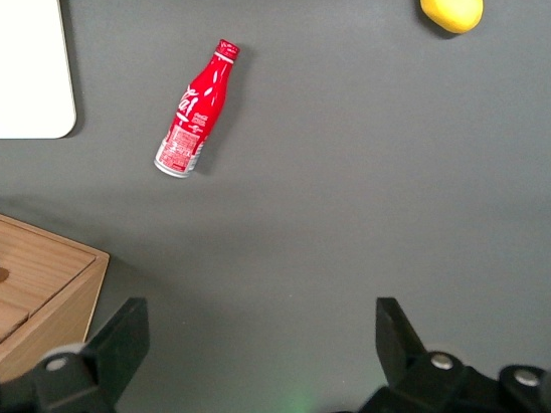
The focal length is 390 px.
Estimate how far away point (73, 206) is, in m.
0.57
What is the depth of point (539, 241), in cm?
57.3
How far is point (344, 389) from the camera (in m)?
0.64
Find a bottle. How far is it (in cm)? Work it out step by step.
Location: (200, 107)
Opposite edges: (169, 174), (230, 42)
Apparent size = sqrt((230 - 169)^2 + (174 - 42)^2) = 145 px
Physical size: about 18.9 cm
Depth = focal length * physical size / apparent size = 390 * 18.9 / 145 = 50.8 cm
